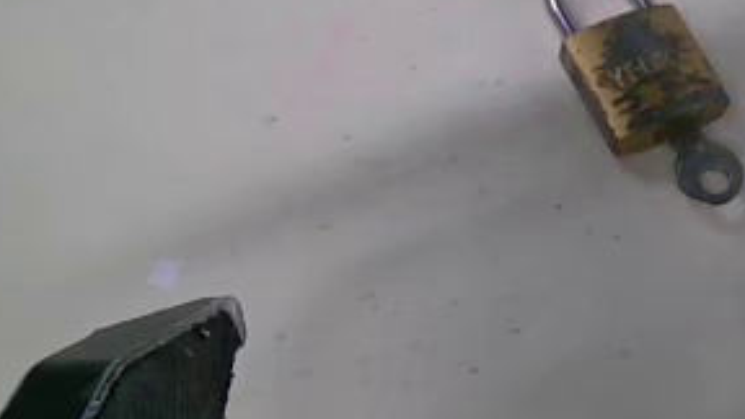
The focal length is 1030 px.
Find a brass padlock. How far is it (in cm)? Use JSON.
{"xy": [637, 68], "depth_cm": 16.8}
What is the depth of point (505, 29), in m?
0.185
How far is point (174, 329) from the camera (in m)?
0.088
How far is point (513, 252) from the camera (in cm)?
16.9
